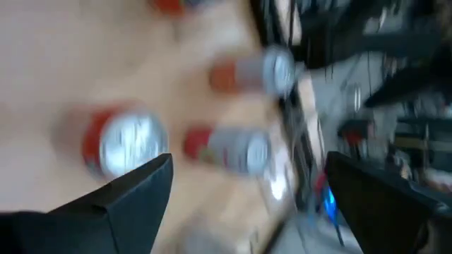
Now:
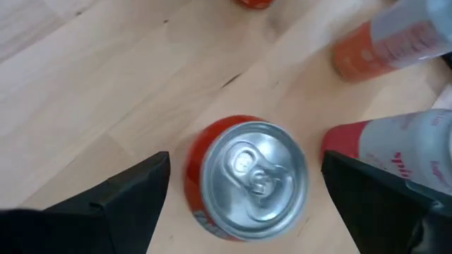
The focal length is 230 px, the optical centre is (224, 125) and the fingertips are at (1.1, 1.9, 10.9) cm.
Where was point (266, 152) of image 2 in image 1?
[145, 131]
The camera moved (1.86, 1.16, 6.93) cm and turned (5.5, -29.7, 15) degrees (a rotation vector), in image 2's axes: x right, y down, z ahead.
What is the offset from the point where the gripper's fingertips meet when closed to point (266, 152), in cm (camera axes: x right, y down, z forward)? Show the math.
In image 1: (145, 131)
Lens distortion: small
With the camera's turn undone = (145, 131) rotated by (-5.5, 29.7, -15) degrees = (273, 157)
Parallax in x = 273 − 266 = 7 px, too small to triangulate
Depth ≈ 10.6 cm
Right of the camera = (x − centre x) × depth ÷ focal length = (266 − 224) × 10.6 ÷ 230 = 1.9 cm
Down from the camera = (y − centre y) × depth ÷ focal length = (152 − 125) × 10.6 ÷ 230 = 1.2 cm
From the fingertips = (right, down, depth) − fingertips = (1.9, 1.2, 10.6) − (1.1, 1.9, 10.9) = (0.8, -0.7, -0.3) cm
Would the fingertips close on that exact spot? yes
